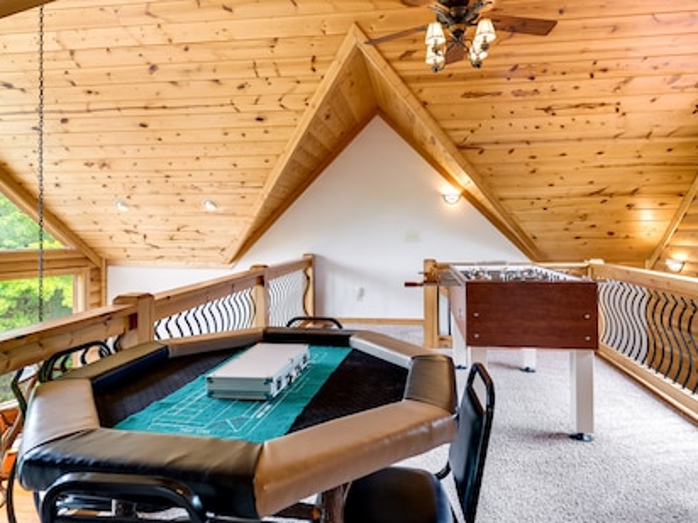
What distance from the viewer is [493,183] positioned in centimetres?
466

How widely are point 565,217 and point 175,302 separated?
4261 millimetres

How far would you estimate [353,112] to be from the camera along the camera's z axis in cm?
508

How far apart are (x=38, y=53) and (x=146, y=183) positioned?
5.38ft

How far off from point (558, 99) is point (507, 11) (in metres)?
0.92

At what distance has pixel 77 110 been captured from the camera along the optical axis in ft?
13.5

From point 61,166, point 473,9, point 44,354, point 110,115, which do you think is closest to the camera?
point 44,354

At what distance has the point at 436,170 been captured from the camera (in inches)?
222

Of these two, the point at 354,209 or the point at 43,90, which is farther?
the point at 354,209

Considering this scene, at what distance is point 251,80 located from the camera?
3.70m

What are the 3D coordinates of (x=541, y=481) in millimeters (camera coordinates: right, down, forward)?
(977, 1102, 2336)

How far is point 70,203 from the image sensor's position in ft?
18.0

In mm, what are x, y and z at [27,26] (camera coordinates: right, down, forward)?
(-2578, -1902, 3416)

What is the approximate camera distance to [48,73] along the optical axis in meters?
3.77

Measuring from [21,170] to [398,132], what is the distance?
14.9 ft

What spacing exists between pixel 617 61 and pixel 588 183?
1407 mm

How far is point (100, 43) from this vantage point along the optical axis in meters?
3.49

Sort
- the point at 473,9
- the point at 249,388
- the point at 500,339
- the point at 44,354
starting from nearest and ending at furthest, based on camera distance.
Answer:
1. the point at 249,388
2. the point at 44,354
3. the point at 473,9
4. the point at 500,339

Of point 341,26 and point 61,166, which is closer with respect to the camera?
point 341,26

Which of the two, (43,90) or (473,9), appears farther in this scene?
(43,90)

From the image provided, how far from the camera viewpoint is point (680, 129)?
3875mm

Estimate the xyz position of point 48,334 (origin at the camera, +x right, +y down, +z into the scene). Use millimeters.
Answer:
(-1129, 265, 1705)

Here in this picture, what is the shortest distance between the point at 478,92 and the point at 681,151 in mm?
2104
